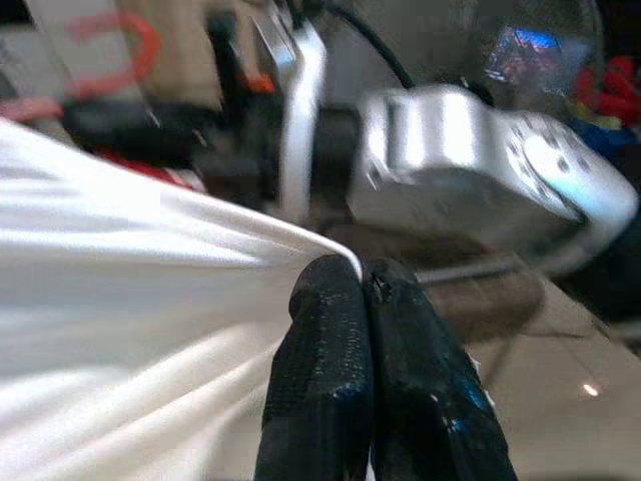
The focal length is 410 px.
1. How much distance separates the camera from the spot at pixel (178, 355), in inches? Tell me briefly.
I'd say 4.4 inches.
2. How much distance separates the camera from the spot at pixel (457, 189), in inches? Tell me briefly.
I'd say 7.0 inches.
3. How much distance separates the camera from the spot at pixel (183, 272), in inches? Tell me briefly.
I'd say 4.3 inches.
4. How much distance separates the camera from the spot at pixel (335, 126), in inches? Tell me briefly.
I'd say 7.0 inches.
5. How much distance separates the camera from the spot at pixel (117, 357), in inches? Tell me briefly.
I'd say 4.5 inches.
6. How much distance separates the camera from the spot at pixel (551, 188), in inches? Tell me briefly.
I'd say 7.1 inches.
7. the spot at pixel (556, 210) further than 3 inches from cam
yep
